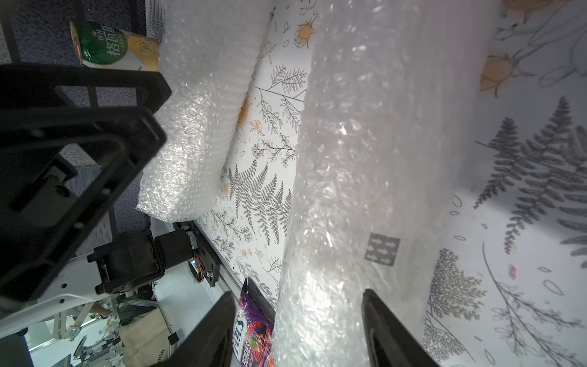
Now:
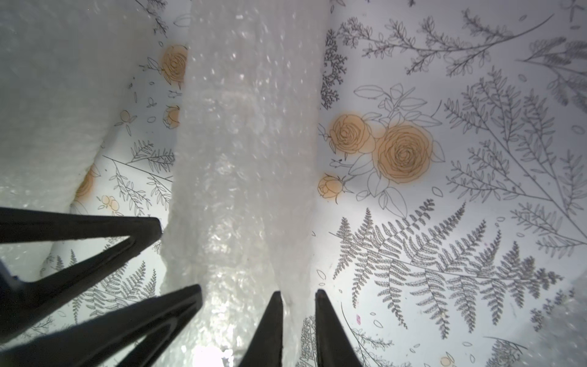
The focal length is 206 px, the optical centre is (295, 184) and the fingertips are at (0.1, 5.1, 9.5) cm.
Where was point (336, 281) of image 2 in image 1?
[479, 212]
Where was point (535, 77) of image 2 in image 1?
out of view
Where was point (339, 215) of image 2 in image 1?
[498, 115]
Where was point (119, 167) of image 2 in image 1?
[262, 94]
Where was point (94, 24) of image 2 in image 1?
out of view
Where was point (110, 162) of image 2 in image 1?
[258, 91]
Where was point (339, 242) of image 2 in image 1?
[493, 156]
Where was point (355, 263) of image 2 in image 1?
[519, 188]
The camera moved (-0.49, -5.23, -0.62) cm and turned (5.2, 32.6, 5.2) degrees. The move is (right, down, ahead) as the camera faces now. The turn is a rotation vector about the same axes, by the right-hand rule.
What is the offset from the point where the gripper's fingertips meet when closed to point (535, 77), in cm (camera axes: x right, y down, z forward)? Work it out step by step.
Match in image 1: out of view, so can't triangulate
Depth ≈ 13.3 cm
Right of the camera ≈ 15.6 cm
Down from the camera ≈ -6.5 cm
From the fingertips = (right, down, depth) − fingertips = (15.6, -6.5, 13.3) − (0.1, 5.1, 9.5) = (15.5, -11.6, 3.8) cm
Between the fingers? no
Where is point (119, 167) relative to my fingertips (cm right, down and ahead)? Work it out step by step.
Match in image 1: (262, 94)
Lens distortion: small, but non-square pixels can throw off triangulation
Depth ≈ 18.8 cm
Right of the camera ≈ -16.3 cm
Down from the camera ≈ -1.5 cm
From the fingertips = (right, down, depth) − fingertips = (-16.3, -1.5, 18.8) − (0.1, 5.1, 9.5) = (-16.4, -6.6, 9.3) cm
Between the fingers? no
